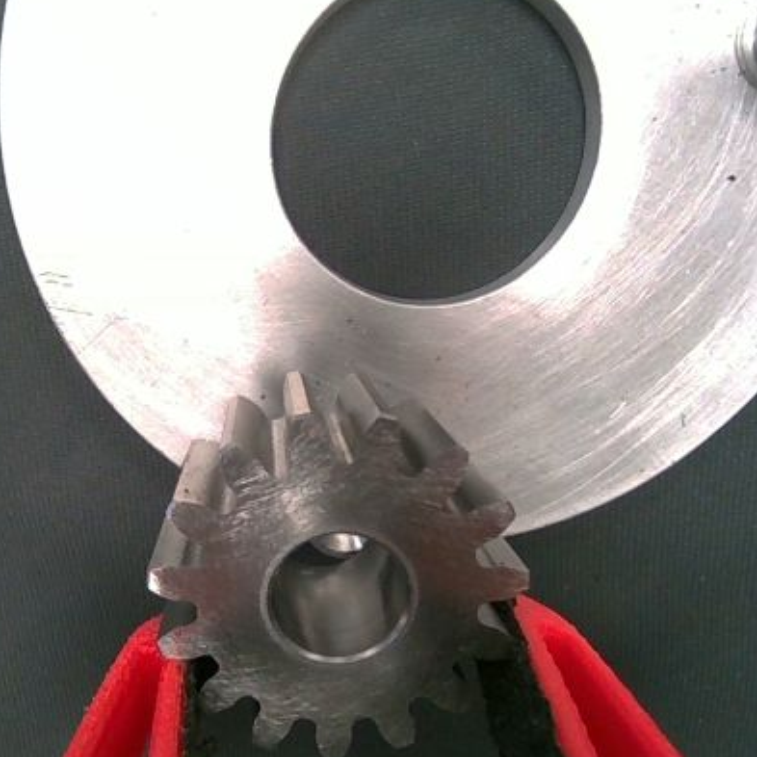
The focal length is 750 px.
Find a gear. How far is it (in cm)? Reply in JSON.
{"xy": [334, 584], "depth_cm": 9.1}
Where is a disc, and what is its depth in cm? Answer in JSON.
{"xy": [694, 257], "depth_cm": 11.8}
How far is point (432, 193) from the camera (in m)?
0.123
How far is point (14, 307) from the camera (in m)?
0.131
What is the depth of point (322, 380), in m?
0.127
